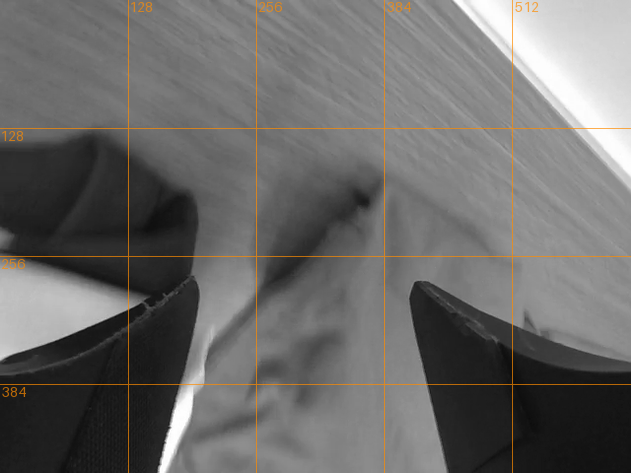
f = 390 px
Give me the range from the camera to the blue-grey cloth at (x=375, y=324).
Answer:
It's roughly 22.3 cm from the lens.
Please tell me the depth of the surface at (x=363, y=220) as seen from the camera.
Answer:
The depth is 20.2 cm.
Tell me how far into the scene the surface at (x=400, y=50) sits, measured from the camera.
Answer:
Roughly 18.9 cm from the viewpoint.
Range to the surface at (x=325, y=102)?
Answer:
Roughly 18.0 cm.
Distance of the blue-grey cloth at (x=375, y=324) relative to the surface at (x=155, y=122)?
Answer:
About 15.4 cm.
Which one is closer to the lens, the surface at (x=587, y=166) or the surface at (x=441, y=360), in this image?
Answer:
Closer: the surface at (x=441, y=360)
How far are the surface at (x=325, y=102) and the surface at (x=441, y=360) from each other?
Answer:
I'd say 12.3 cm.
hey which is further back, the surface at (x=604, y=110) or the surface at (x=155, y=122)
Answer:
The surface at (x=604, y=110) lies farther out.
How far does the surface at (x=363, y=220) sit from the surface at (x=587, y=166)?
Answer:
Looks like 18.0 cm.
